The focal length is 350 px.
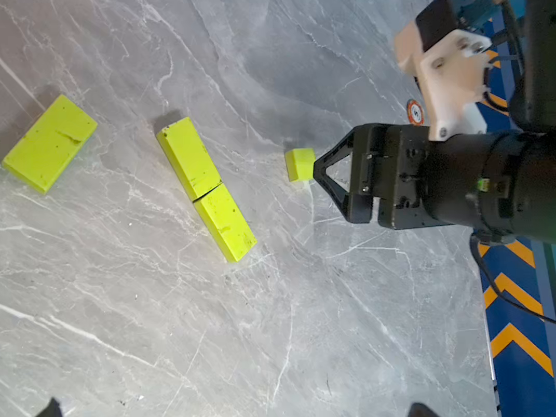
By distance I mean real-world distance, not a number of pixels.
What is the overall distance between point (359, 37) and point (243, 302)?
376 mm

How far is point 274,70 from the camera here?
38.5cm

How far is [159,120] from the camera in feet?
0.949

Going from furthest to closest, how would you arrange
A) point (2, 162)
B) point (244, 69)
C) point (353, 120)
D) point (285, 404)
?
point (353, 120) → point (244, 69) → point (285, 404) → point (2, 162)

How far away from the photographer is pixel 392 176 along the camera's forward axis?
252 mm

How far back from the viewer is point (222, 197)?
0.981 feet

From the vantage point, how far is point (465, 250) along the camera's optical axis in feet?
1.924

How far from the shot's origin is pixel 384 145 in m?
0.261

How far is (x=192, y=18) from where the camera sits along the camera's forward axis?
32.8 cm

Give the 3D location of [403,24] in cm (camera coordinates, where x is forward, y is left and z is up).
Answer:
(57.8, -18.8, 26.4)

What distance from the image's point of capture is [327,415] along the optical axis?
354 millimetres

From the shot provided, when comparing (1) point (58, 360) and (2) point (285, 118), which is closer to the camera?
(1) point (58, 360)

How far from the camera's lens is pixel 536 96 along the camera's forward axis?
0.620 ft

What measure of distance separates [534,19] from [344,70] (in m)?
0.295

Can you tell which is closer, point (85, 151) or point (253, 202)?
point (85, 151)

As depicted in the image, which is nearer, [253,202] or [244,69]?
[253,202]

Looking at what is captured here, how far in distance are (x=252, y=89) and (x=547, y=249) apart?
1.815ft

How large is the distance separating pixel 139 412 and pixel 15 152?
7.43 inches

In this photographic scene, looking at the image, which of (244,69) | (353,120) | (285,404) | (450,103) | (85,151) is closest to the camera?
(85,151)

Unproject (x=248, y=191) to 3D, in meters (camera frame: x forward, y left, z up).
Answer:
(0.335, 0.030, 0.015)

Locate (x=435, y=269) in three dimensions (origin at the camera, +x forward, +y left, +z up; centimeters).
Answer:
(52.4, -22.1, -8.2)

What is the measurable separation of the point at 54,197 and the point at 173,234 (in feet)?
0.298

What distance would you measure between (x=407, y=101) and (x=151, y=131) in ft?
1.328
